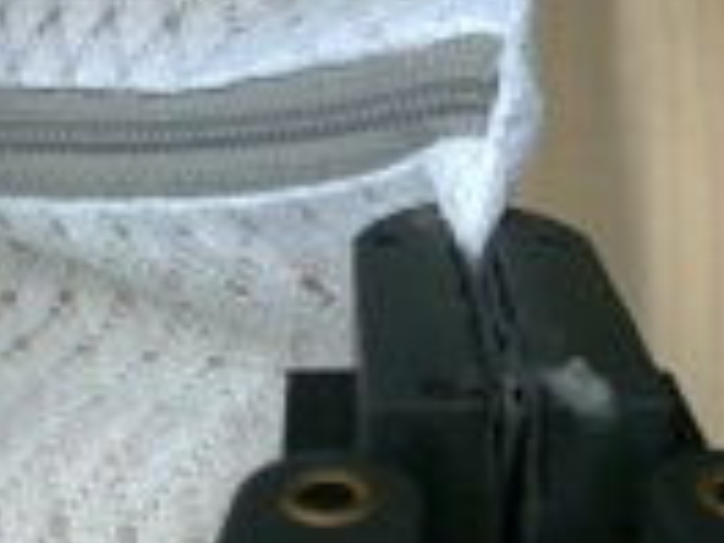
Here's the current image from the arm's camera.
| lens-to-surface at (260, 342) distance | 0.127 m. |
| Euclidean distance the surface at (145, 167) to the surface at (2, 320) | 0.024 m. |
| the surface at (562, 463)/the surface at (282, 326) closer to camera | The surface at (562, 463). |
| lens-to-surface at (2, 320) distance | 0.133 m. |
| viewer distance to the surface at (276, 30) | 0.152 m. |
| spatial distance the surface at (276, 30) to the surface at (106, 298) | 0.042 m. |
